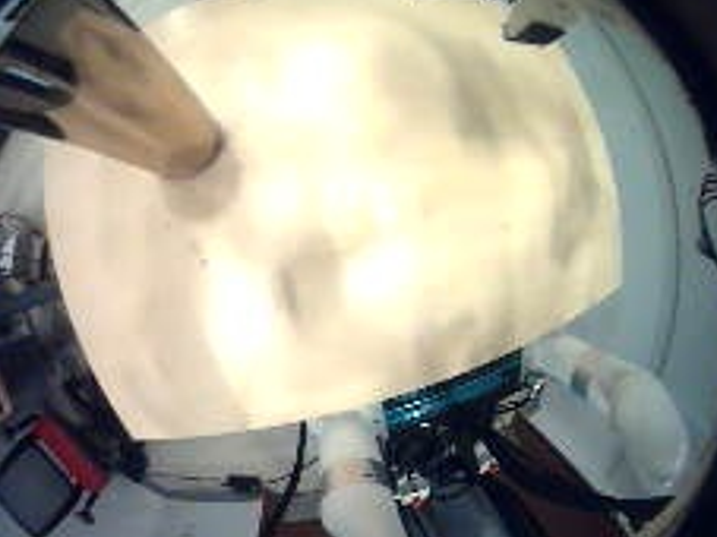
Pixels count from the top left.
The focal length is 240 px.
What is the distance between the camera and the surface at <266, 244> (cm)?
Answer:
I'd say 27.1 centimetres.
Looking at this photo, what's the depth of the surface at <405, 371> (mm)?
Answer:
Close to 333 millimetres.
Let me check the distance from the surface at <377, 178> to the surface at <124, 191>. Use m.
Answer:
They're about 0.340 metres apart.
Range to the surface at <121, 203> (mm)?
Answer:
Roughly 216 millimetres.
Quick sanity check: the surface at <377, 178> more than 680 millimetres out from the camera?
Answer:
no
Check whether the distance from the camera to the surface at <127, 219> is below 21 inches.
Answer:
yes
